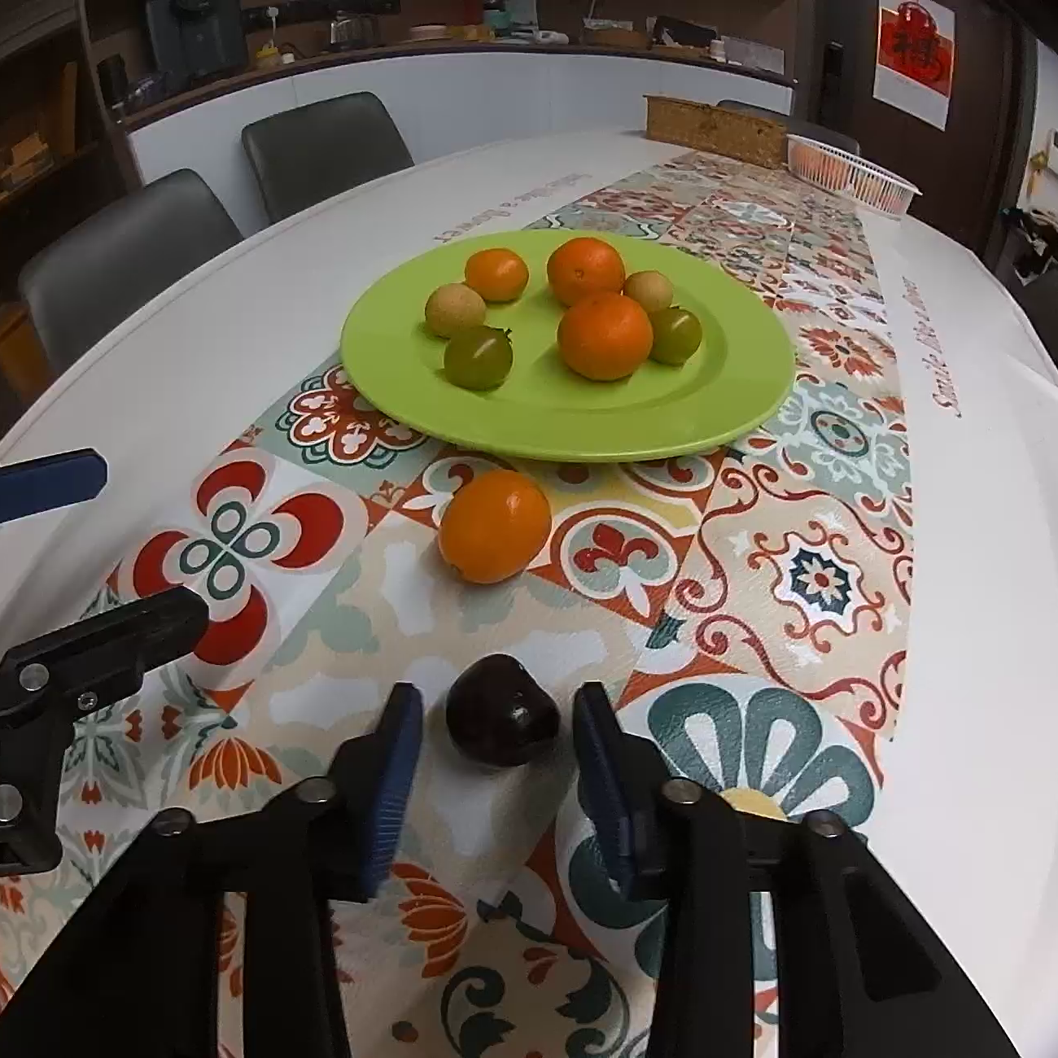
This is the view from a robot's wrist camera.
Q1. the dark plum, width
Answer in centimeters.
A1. 2.6 cm.

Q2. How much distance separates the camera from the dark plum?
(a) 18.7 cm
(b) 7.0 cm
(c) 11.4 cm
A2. (c)

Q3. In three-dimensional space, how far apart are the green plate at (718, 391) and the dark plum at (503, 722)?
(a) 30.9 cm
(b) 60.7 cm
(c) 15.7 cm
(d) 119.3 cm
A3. (c)

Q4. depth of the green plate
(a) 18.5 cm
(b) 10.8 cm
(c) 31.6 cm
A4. (a)

